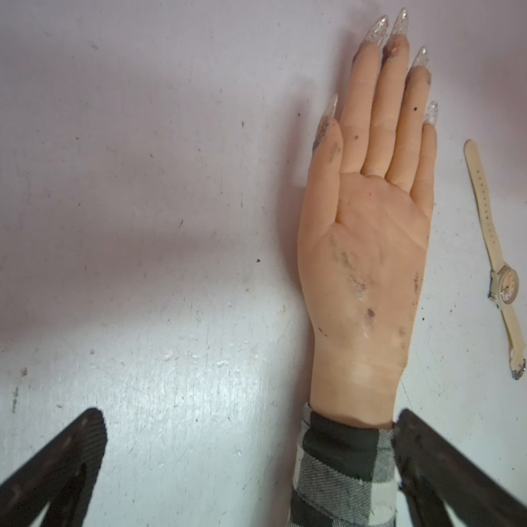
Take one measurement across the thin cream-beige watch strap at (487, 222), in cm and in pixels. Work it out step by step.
Real size ≈ 11.3 cm
Opposite edges: (469, 139), (498, 271)
Size in the image = √((498 - 469)² + (271 - 139)²) = 135 px
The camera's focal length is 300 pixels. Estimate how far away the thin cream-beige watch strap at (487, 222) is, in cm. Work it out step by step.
Distance = focal length · real size / size in the image = 300 · 11.3 / 135 = 25.1 cm
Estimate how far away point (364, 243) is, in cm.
15.6
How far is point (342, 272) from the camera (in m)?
0.149
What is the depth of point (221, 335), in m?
0.156
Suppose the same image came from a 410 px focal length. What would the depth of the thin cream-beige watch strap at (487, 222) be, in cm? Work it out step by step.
Distance = focal length · real size / size in the image = 410 · 11.3 / 135 = 34.3 cm
